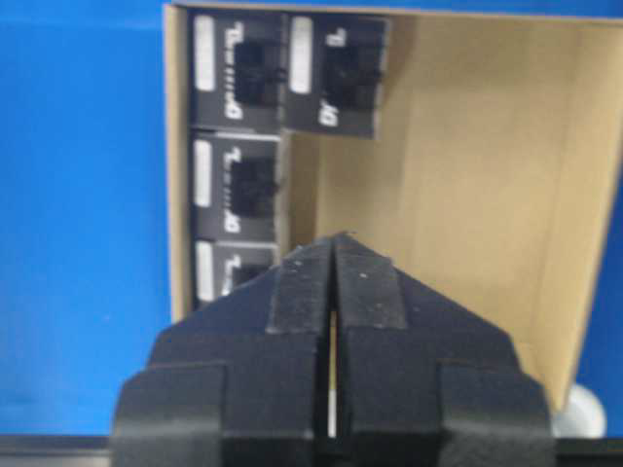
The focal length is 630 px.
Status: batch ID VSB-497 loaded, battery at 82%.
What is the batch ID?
VSB-497
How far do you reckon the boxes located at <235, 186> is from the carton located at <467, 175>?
Approximately 14.2 centimetres
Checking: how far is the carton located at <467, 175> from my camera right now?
Approximately 38.0 centimetres
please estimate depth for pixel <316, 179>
Approximately 38.9 centimetres
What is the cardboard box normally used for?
It is used for holding, storing or shipping items.
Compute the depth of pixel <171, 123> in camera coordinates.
Approximately 31.2 centimetres
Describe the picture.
A dark gripper reaches over an open cardboard box on a blue surface, with several small black packages with white markings lined up inside along its left and top sides.
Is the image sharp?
No, it's rather blurry.
